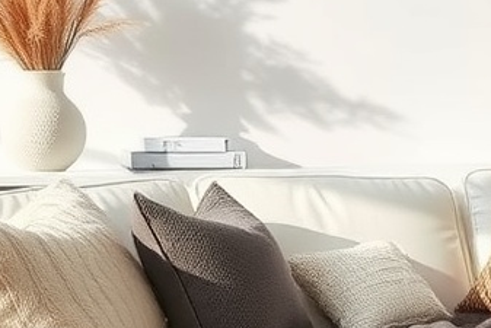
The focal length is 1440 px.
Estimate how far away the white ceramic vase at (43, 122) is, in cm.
358.4
